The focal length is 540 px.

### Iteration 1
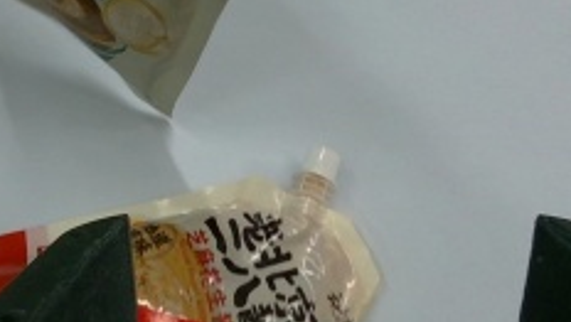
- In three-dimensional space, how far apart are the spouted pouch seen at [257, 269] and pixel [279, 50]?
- Approximately 5.9 inches.

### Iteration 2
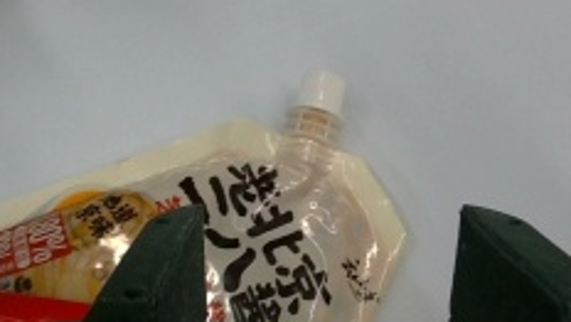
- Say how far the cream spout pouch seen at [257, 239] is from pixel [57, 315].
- About 2.6 inches apart.

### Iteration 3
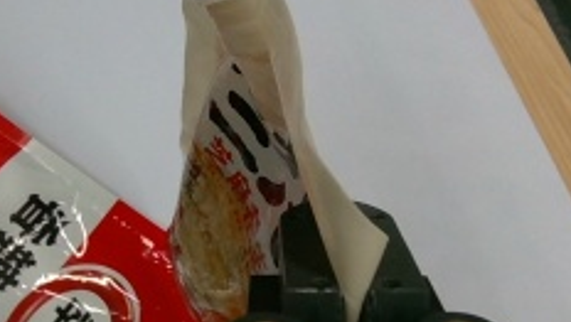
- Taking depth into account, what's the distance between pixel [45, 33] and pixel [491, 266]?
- Somewhere around 12.7 inches.
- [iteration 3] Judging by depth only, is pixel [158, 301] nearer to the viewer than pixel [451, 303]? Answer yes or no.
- Yes
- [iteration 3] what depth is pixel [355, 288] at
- Somewhere near 3.2 inches.
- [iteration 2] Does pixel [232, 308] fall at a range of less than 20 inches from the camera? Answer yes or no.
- Yes
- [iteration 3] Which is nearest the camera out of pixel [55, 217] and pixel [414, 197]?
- Pixel [55, 217] is closer.
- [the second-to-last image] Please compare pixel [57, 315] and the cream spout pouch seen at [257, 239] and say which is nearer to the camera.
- Closer: pixel [57, 315]
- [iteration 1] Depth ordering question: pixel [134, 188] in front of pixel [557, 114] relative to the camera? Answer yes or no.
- Yes
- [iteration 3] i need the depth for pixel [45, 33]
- 13.0 inches or so.
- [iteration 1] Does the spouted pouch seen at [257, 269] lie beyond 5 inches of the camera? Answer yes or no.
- Yes
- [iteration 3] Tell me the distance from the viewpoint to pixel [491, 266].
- That's 14.0 inches.
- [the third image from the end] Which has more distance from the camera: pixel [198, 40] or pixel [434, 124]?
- Pixel [434, 124] sits farther back.
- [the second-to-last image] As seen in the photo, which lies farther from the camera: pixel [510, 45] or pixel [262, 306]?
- pixel [510, 45]
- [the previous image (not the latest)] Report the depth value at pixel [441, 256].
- I'd say 7.6 inches.
